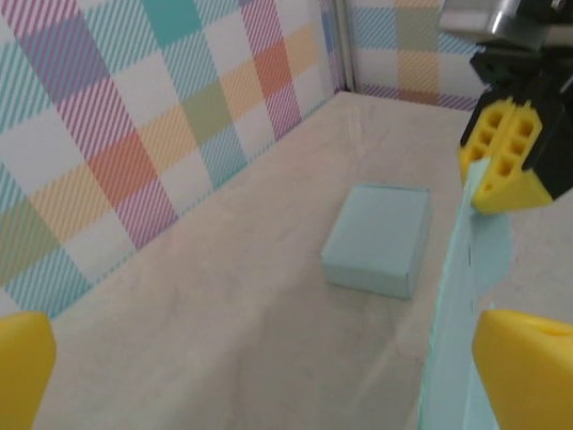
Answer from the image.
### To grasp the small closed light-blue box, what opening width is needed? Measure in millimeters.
around 113 mm

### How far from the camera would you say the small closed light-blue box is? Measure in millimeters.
around 505 mm

